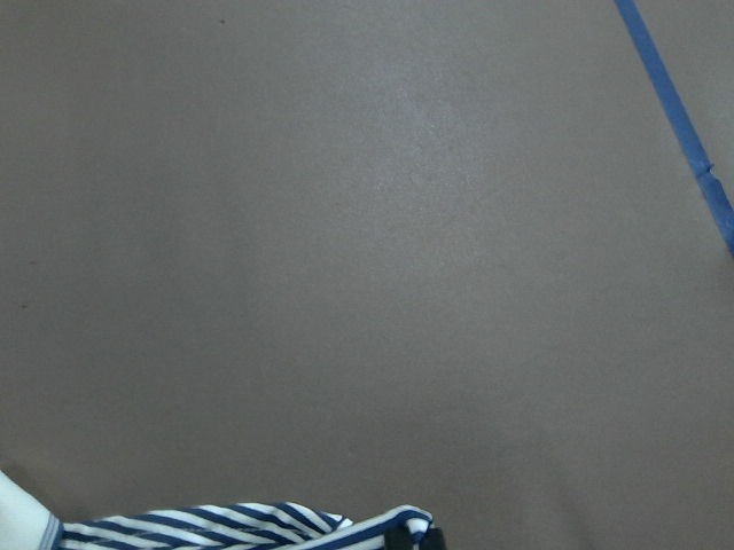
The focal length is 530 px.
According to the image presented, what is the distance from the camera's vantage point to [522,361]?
23.2cm

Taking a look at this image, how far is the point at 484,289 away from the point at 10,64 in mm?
279

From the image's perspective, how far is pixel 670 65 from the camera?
276mm

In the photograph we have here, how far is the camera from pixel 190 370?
235 mm

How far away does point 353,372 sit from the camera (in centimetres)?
23.2

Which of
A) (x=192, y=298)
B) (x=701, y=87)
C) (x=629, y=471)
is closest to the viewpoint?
(x=629, y=471)

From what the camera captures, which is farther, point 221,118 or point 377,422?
point 221,118

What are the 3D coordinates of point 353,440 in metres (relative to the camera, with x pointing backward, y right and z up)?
(-0.224, -0.006, -0.071)

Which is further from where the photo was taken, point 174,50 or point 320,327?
point 174,50

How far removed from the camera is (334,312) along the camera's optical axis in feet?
0.790

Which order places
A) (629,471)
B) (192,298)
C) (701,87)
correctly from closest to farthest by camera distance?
(629,471) → (192,298) → (701,87)

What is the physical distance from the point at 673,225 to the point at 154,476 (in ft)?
0.846

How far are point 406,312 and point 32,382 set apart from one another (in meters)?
0.169

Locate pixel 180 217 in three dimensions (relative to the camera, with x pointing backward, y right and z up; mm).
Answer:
(-257, -91, 27)

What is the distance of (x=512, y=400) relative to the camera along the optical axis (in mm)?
227

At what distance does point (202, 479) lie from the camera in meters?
0.220

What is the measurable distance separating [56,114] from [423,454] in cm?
25.1

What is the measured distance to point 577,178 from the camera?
258 millimetres

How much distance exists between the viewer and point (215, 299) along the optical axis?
0.244 m

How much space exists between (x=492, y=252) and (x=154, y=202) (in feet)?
0.542

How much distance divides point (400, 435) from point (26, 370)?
0.554 ft

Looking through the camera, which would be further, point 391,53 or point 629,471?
point 391,53

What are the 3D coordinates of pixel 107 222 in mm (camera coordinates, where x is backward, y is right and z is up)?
(-257, -127, 24)
